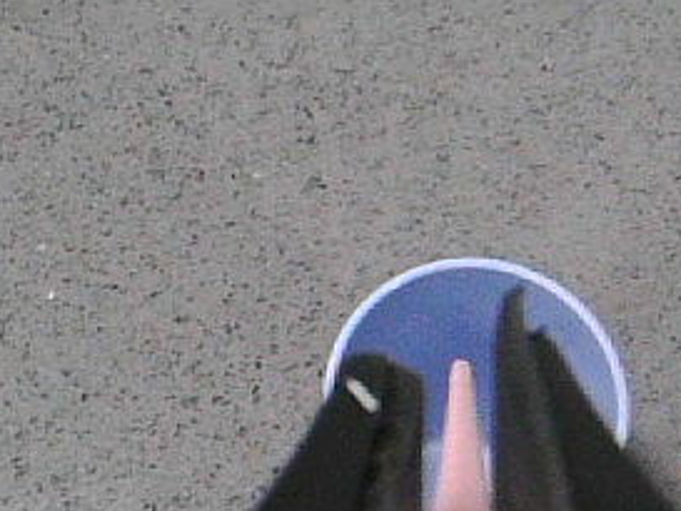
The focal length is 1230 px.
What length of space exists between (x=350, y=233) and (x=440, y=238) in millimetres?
34

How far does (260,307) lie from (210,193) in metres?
0.052

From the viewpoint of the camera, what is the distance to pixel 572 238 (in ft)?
1.510

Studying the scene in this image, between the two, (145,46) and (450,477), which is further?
(145,46)

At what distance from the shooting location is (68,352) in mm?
441

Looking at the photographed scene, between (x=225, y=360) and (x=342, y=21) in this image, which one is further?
(x=342, y=21)

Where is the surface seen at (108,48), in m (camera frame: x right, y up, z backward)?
(-0.094, 0.084, -0.502)

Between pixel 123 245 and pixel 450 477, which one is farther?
pixel 123 245

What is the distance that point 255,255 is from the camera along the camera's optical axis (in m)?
0.458

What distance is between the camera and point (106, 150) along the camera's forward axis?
47.9cm

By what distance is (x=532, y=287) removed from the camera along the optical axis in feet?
1.102

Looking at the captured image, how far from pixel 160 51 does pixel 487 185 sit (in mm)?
145

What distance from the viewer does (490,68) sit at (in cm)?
49.7

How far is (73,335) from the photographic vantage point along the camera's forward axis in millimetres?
444

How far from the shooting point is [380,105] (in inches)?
19.21

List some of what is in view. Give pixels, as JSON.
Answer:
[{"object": "pale-pink chopstick", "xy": [460, 497]}]

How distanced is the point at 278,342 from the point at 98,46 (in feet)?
0.496

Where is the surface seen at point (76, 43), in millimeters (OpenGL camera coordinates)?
(-107, 86, -503)
